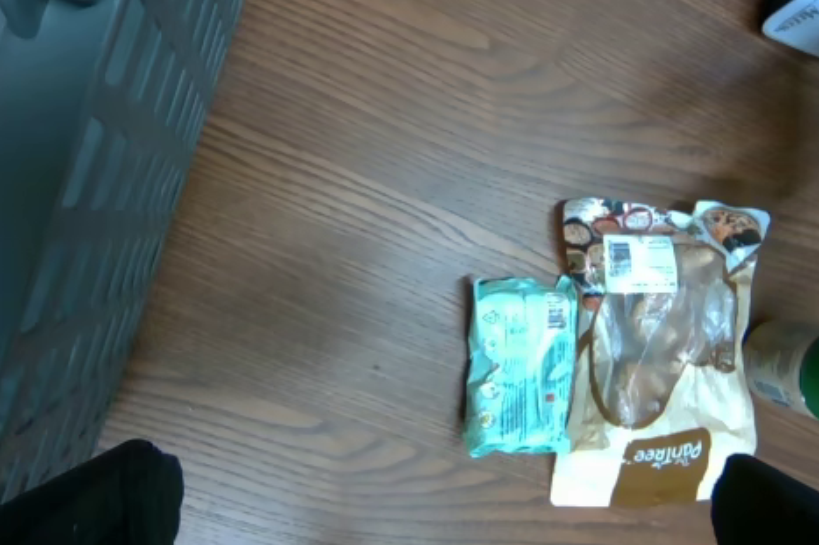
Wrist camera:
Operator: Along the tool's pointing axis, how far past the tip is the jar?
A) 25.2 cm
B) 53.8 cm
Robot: A
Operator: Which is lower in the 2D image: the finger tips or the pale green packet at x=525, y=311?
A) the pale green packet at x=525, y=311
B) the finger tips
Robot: B
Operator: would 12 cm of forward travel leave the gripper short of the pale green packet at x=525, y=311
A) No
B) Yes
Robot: B
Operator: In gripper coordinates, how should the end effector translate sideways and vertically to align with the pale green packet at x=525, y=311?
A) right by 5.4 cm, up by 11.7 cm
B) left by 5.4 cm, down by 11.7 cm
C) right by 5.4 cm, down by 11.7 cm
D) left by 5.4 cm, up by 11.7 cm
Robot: C
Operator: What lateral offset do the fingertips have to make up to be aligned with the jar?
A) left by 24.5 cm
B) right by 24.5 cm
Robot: B
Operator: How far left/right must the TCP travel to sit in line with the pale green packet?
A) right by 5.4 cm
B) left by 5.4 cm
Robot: A
